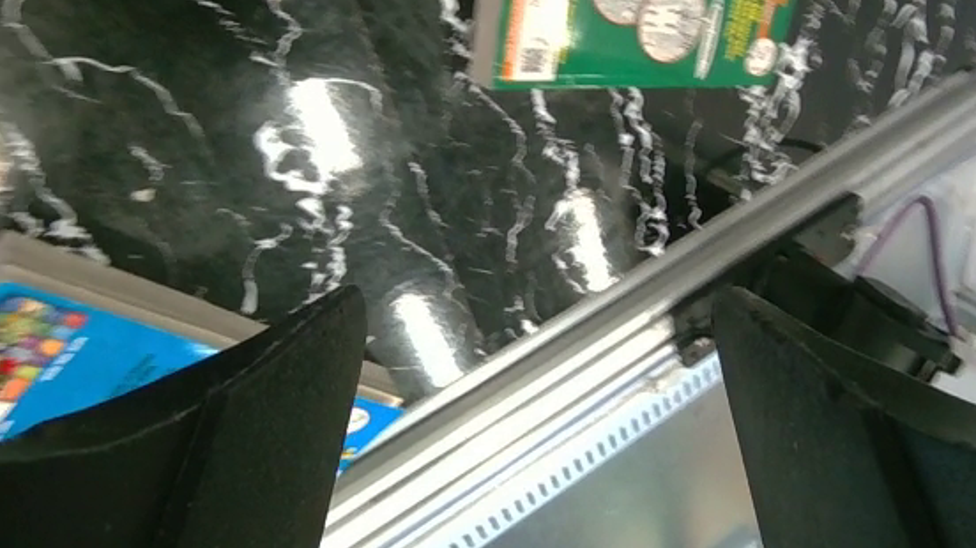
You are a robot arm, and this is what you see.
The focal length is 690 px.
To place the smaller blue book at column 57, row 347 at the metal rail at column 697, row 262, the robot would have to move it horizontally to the right in the image.
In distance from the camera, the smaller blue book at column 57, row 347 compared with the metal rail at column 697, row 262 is closer.
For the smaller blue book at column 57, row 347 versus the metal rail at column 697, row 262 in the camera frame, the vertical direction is down.
